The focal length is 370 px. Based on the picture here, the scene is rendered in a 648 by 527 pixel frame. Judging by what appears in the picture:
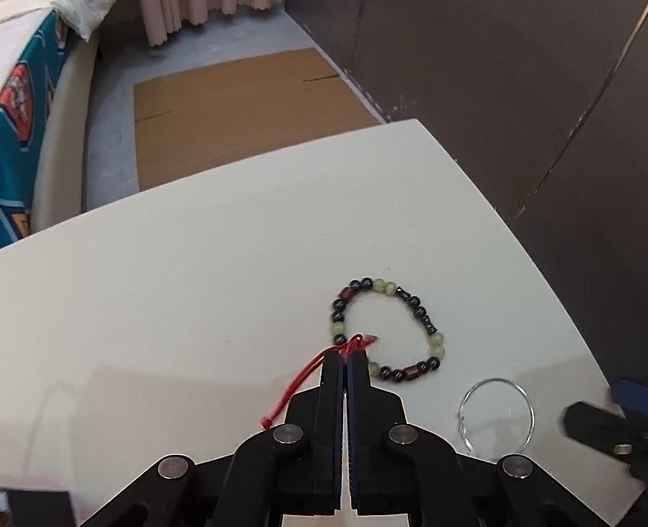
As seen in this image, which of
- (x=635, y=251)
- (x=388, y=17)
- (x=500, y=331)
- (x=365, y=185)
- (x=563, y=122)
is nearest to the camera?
(x=500, y=331)

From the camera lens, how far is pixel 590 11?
1.153 ft

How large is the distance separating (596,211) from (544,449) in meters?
0.493

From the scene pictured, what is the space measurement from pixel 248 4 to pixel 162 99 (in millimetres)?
706

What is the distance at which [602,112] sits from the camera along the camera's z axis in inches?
16.37

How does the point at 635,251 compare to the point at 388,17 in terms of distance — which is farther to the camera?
the point at 388,17

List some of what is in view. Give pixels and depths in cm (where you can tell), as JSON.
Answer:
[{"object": "dark wall", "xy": [548, 27], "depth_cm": 44.1}, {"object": "white table", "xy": [159, 303], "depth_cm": 20.9}, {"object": "dark beaded bracelet", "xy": [387, 328]}, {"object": "red string bracelet", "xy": [306, 373]}, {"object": "thin silver bangle", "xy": [496, 415]}]

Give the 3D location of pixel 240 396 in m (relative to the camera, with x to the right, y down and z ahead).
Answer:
(-0.046, 0.072, 0.187)

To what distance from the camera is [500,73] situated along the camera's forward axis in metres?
0.584

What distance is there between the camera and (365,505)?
0.212ft

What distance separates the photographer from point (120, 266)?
219 mm

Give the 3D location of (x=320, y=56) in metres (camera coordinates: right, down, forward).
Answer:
(-0.022, -0.773, 1.223)

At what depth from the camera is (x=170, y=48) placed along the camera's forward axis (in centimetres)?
120.5

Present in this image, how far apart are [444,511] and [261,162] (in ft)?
0.862

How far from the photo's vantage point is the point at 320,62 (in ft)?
3.918

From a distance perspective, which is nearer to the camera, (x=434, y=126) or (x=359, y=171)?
(x=359, y=171)

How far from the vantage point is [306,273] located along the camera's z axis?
229mm

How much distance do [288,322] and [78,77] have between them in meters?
1.006
